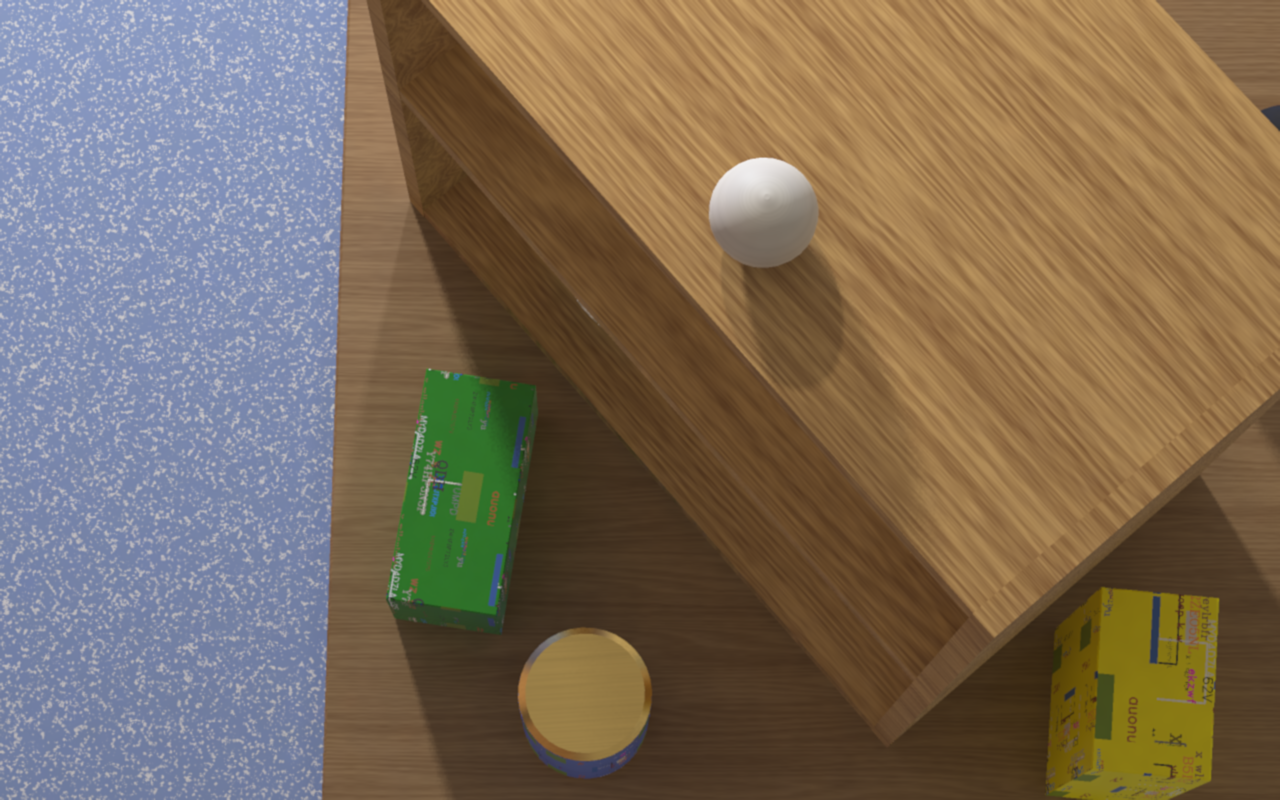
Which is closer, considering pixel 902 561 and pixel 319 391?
pixel 902 561

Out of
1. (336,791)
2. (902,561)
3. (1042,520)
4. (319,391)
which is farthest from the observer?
(319,391)

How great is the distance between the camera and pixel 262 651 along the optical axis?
228.9 cm

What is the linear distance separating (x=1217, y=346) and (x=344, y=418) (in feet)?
2.054

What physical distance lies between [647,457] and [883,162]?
45.2 cm

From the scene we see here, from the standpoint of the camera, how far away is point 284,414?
2.333 m

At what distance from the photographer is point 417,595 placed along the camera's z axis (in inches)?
62.69

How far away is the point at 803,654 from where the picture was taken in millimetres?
1664

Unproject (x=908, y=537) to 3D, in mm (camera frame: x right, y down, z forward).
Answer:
(117, 60, 1220)

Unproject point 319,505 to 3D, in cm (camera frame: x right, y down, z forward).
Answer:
(-26.5, 8.7, 231.7)

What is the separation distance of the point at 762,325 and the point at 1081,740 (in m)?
0.412

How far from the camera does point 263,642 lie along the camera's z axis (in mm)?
2290

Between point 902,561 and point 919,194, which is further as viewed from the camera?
point 902,561

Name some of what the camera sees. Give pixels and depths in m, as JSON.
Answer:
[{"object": "box", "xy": [1133, 696], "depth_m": 1.504}, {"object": "can", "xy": [585, 702], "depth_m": 1.545}]

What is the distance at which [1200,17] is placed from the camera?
1.758 m

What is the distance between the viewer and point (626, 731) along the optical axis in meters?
1.542

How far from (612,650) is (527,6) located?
16.70 inches

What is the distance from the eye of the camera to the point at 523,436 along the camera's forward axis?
1.614 m
